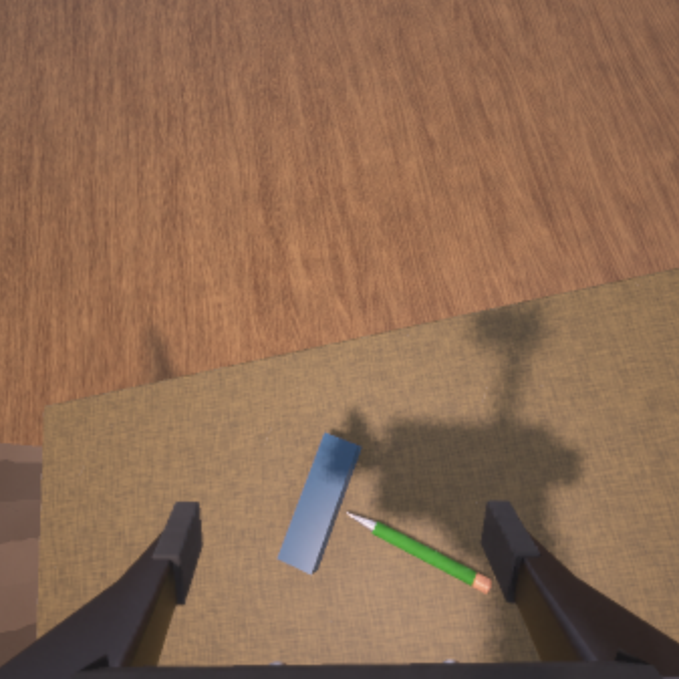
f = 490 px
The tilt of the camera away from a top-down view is 20°.
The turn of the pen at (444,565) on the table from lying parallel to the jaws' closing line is 25°.
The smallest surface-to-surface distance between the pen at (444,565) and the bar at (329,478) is 0.6cm.
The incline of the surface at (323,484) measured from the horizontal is 0°.
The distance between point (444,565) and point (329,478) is 9.8cm.
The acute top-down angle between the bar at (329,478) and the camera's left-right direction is 69°.
